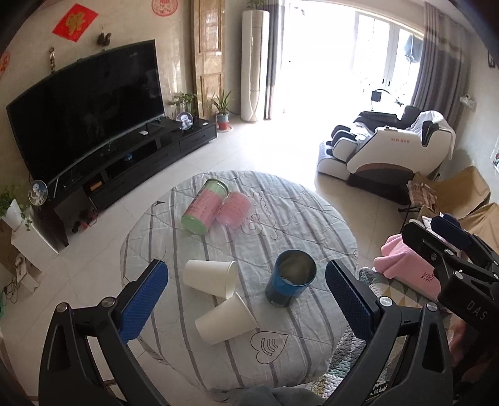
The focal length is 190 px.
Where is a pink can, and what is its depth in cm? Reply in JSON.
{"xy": [234, 209], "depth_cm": 43.4}
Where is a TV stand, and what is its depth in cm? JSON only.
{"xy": [131, 162], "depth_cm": 152.2}
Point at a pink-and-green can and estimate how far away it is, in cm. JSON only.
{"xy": [204, 205], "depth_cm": 42.7}
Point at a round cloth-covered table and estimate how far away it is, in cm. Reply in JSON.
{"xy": [281, 199], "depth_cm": 53.1}
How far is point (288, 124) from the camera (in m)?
2.746
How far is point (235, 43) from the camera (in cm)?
199.8
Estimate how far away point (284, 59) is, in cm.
229.1
